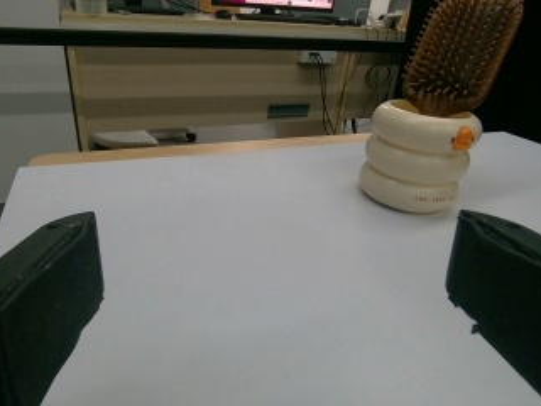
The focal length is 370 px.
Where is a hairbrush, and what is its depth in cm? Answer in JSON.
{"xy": [460, 46], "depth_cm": 35.9}
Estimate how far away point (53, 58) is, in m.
1.227
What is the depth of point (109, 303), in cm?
24.6
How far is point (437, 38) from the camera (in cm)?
37.2
